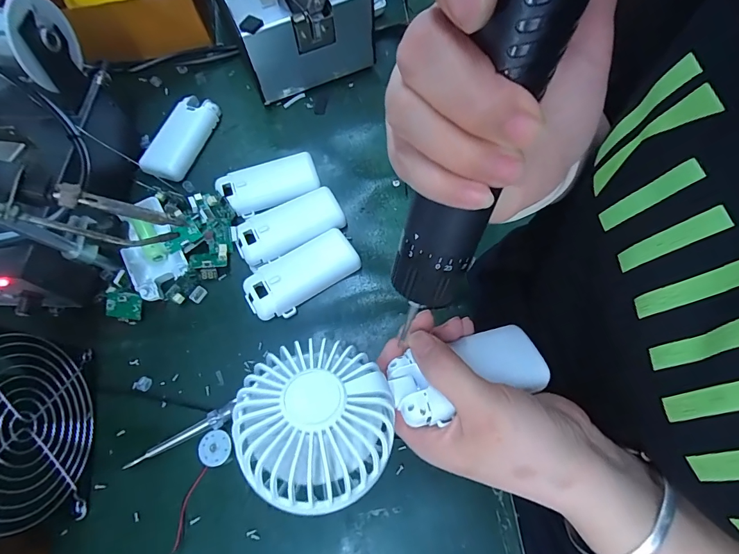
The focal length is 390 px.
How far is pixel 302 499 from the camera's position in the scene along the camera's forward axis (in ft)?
0.642

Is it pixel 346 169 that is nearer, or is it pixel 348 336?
pixel 348 336

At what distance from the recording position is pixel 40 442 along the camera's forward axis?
0.248 meters

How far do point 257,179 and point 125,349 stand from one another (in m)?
0.181

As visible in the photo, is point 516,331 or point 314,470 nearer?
point 314,470

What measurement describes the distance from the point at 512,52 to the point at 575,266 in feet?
0.522

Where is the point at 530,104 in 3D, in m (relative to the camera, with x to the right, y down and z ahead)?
(0.051, -0.055, 0.125)

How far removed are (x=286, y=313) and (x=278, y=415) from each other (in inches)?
4.88

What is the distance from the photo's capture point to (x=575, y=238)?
242 mm

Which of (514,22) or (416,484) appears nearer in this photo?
(514,22)

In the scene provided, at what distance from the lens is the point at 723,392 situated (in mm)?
168

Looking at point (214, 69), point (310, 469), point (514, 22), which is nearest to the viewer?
point (514, 22)

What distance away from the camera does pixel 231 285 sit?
0.332m

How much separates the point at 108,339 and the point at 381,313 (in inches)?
8.87

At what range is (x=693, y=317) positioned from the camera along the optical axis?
186 mm

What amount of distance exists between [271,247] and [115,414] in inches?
6.88

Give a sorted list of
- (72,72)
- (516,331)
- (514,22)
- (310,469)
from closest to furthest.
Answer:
(514,22)
(310,469)
(516,331)
(72,72)

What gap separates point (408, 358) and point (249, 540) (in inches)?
6.61

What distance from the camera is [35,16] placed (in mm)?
276

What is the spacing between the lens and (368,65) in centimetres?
41.2

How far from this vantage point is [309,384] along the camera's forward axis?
21.1cm

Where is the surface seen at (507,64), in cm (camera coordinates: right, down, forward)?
(4.4, -6.8, 12.5)

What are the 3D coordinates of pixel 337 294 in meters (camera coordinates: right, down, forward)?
(-0.027, 0.014, 0.321)
